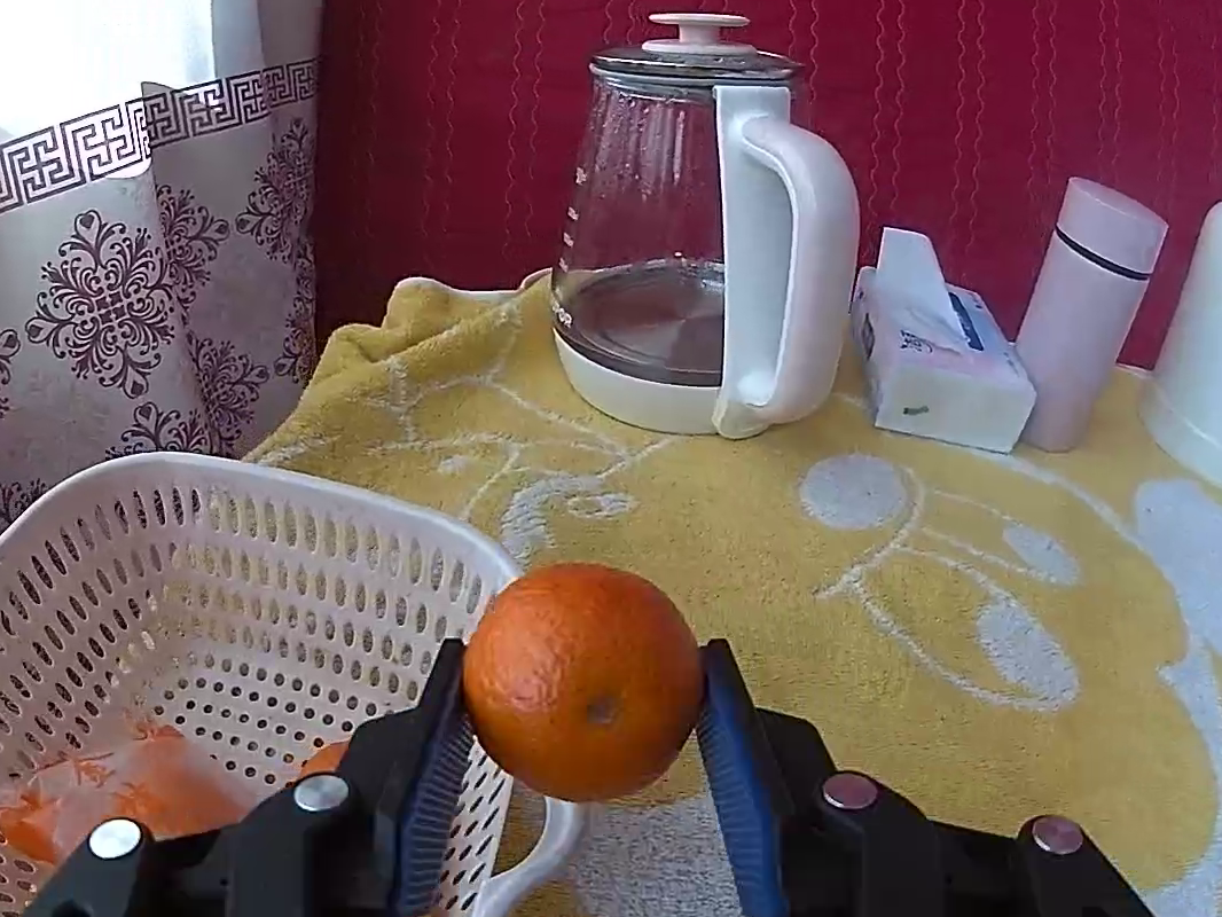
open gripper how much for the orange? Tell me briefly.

The physical width of the orange comes out to 36 mm.

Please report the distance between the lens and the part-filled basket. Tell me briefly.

The distance from the camera to the part-filled basket is 157 mm.

